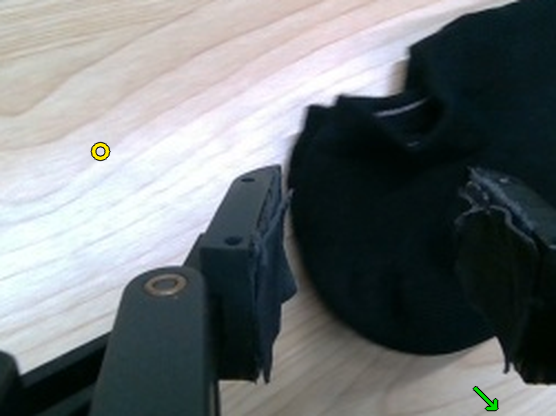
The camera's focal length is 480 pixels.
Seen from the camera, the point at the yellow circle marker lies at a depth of 14 cm.
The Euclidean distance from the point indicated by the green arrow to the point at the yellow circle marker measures 13 cm.
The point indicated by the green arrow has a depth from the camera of 13 cm.
